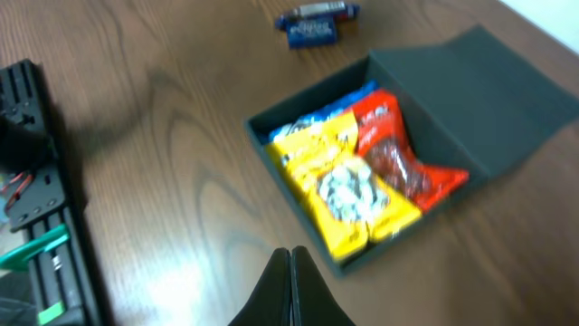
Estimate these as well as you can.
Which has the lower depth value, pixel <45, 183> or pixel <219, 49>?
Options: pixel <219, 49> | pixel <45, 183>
pixel <45, 183>
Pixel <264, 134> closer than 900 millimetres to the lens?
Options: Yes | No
Yes
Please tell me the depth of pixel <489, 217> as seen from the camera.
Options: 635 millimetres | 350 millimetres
350 millimetres
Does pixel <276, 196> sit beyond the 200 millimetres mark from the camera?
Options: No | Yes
Yes
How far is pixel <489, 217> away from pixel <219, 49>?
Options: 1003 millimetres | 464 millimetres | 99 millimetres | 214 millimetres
464 millimetres
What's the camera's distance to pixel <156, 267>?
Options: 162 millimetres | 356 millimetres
356 millimetres
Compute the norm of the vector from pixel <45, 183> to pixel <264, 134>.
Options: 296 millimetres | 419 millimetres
296 millimetres
